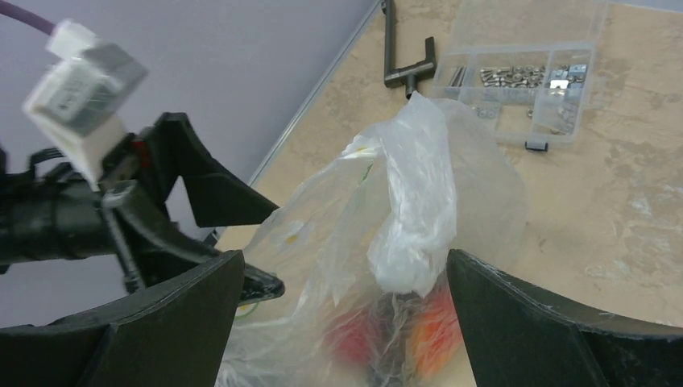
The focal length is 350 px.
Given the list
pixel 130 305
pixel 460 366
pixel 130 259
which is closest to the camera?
pixel 130 305

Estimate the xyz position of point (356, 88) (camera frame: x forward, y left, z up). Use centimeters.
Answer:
(64.9, -1.5, 20.4)

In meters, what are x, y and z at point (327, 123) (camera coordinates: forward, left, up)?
(0.657, 0.039, 0.140)

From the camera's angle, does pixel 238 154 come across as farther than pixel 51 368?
Yes

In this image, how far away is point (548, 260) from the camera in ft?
1.356

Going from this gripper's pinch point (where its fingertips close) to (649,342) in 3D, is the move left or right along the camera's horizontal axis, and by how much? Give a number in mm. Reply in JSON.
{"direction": "right", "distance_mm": 45}

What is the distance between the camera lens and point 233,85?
63.7 cm

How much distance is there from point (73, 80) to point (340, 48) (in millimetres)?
655

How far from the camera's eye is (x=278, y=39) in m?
0.651

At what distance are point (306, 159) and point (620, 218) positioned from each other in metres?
0.478

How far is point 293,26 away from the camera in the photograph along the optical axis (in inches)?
25.93

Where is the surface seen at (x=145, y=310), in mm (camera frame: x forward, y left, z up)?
(80, 47, -26)

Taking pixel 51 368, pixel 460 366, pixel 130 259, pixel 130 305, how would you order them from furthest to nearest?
pixel 460 366
pixel 130 259
pixel 130 305
pixel 51 368

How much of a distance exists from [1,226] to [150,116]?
40.8cm

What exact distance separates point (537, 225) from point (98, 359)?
0.463 m

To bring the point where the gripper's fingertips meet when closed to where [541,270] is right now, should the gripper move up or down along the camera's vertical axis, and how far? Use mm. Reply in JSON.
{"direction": "down", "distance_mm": 60}

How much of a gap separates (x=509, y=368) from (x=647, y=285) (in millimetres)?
386

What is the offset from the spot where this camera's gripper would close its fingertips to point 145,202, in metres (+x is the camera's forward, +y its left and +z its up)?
(0.038, 0.107, 0.024)

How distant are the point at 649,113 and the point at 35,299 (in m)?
0.949

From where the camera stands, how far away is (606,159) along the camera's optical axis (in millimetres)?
417

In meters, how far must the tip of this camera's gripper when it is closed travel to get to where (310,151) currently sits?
0.523

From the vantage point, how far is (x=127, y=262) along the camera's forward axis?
186 millimetres

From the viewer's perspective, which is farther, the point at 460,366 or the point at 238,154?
the point at 238,154

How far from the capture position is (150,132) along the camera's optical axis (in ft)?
0.785

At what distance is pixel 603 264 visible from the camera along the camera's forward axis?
386mm

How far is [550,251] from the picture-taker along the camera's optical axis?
0.415 meters

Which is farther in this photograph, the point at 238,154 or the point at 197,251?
the point at 238,154
